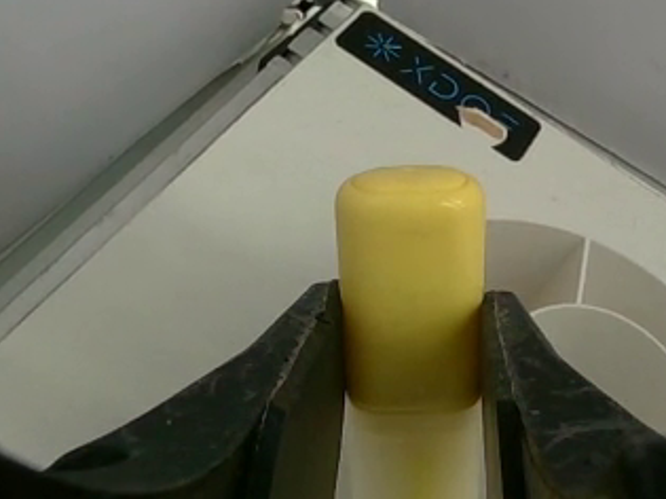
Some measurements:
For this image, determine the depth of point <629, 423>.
~8.5 cm.
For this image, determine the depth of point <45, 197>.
~37.1 cm.
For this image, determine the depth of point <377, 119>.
~39.5 cm.
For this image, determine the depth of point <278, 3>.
~45.6 cm.
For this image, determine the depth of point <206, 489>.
~6.5 cm.
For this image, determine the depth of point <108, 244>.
~33.1 cm.
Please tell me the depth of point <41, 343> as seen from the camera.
~30.5 cm.
